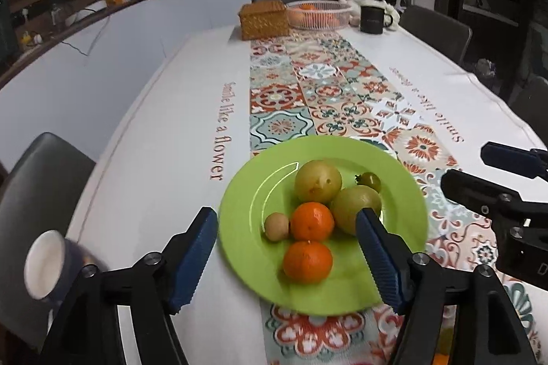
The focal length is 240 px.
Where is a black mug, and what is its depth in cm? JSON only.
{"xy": [374, 18], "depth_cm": 69.4}
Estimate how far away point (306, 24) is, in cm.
77.3
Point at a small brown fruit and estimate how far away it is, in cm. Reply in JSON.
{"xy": [276, 226], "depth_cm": 21.8}
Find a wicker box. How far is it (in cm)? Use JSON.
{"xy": [264, 19], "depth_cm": 69.4}
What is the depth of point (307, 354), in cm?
14.9
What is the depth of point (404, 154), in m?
0.311
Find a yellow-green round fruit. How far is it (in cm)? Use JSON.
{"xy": [318, 180], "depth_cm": 22.9}
